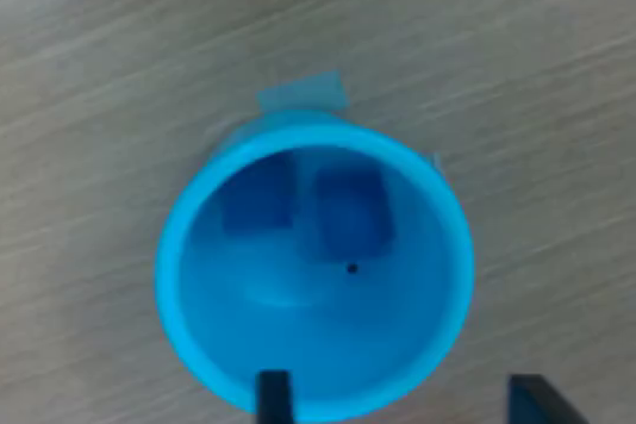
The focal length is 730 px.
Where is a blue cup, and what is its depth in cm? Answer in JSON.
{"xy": [315, 255], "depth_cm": 29.2}
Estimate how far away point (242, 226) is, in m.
0.274
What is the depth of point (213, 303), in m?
0.268
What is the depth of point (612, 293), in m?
0.312
